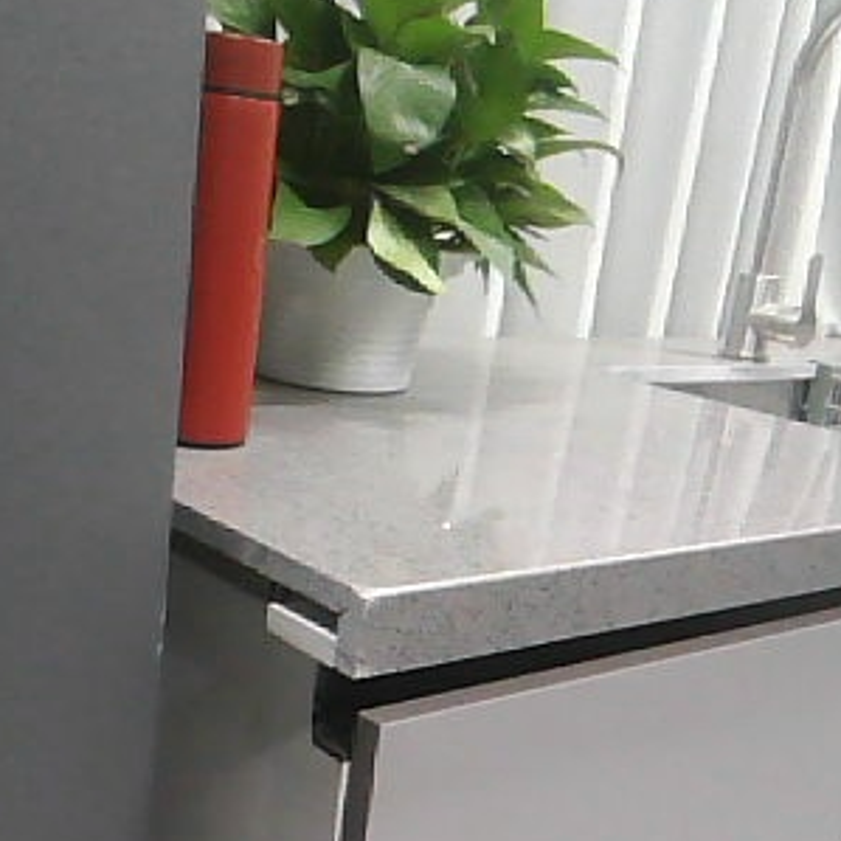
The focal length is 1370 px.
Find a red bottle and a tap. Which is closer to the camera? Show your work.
Red bottle: at (237, 133), depth ≈ 76.8 cm
Tap: at (758, 319), depth ≈ 156.4 cm
Compare the depths: 76.8 < 156.4
Answer: red bottle
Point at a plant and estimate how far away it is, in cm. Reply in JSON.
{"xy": [426, 91], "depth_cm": 91.5}
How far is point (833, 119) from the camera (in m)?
1.781
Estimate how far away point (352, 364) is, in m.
1.074
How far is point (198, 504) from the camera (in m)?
0.721
